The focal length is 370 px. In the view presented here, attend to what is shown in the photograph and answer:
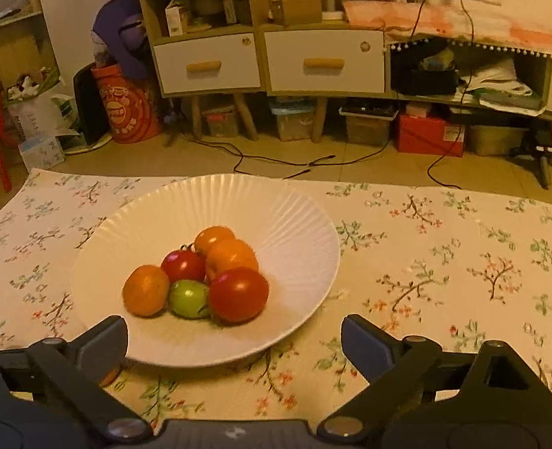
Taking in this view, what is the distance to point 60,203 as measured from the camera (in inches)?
16.98

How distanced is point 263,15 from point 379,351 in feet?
3.767

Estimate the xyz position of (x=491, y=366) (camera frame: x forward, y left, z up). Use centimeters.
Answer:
(7.3, -5.3, -3.3)

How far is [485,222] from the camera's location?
0.322 metres

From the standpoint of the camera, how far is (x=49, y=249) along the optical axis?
35.2 centimetres

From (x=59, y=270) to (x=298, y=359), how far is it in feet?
0.838

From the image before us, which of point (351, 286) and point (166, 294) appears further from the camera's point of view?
point (351, 286)

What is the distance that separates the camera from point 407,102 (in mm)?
1088

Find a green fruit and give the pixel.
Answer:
(189, 299)

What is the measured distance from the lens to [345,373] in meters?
0.223

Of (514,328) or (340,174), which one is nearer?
(514,328)

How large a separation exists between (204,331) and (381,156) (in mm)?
995

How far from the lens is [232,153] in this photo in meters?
1.213

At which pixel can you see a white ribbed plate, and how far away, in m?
(296, 220), 0.308 m

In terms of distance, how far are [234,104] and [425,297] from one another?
3.619ft

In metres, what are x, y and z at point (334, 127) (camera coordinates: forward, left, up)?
(1.230, -0.206, 0.332)

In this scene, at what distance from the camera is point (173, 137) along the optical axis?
1.382m

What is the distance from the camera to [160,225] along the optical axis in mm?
328

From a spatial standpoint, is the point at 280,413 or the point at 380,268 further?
the point at 380,268
